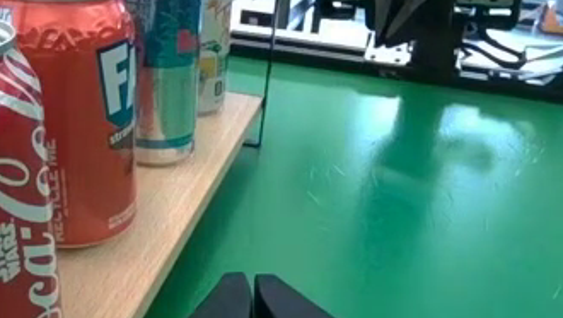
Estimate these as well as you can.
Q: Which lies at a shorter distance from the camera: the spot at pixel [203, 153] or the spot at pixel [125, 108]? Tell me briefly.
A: The spot at pixel [125, 108], it seems.
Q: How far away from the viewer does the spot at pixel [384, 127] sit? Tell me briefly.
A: Roughly 61.5 centimetres.
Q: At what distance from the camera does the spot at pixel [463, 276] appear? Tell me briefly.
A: I'd say 40.0 centimetres.
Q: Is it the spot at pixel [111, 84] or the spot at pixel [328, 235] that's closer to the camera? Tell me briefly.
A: Closer: the spot at pixel [111, 84]
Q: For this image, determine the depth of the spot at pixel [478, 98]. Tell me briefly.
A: I'd estimate 74.4 centimetres.
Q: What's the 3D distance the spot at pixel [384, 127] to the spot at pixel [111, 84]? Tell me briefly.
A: About 41.4 centimetres apart.
